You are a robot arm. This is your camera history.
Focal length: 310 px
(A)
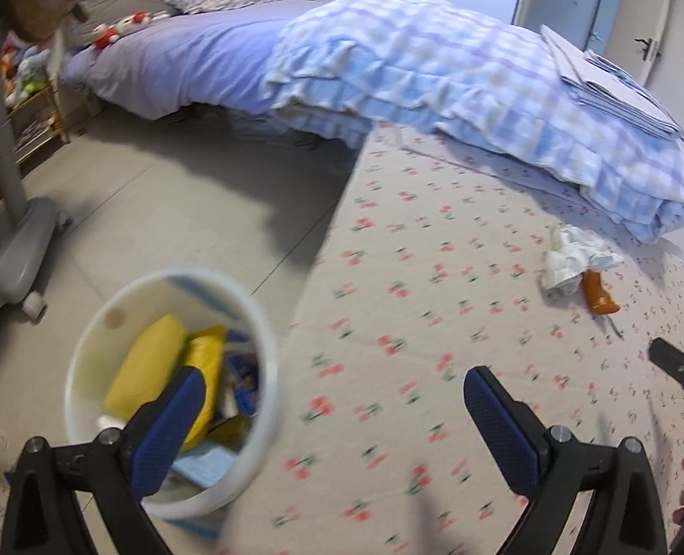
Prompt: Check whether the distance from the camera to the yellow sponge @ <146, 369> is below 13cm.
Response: No

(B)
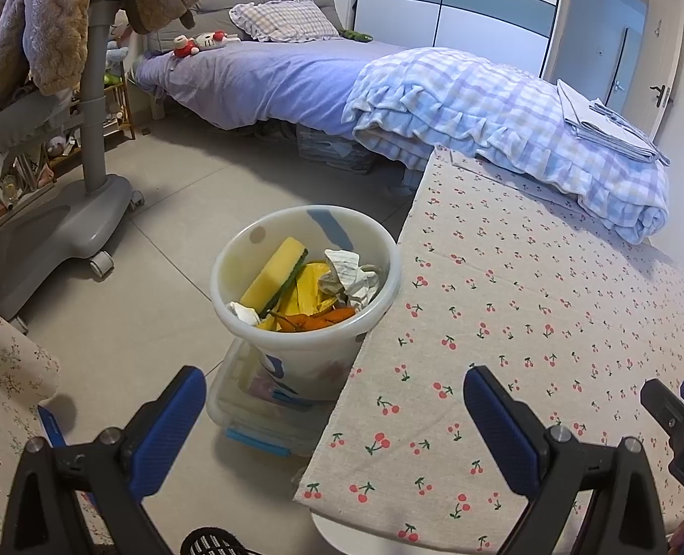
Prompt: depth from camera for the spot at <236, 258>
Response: Around 32.9cm

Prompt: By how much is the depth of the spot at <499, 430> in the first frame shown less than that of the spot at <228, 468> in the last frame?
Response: 32.9cm

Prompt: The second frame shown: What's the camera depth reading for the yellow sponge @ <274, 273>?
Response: Around 30.0cm

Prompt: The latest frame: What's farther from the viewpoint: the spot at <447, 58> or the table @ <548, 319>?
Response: The spot at <447, 58>

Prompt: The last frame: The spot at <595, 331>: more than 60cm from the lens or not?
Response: No

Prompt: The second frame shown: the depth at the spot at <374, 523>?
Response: Around 14.6cm

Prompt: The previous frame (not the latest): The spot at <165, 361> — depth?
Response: Around 20.6cm

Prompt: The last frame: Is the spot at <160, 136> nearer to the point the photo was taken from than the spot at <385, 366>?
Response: No

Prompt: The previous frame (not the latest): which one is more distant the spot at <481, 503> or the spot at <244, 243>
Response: The spot at <244, 243>

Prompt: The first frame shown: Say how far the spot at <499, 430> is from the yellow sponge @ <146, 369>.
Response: Around 22.9cm

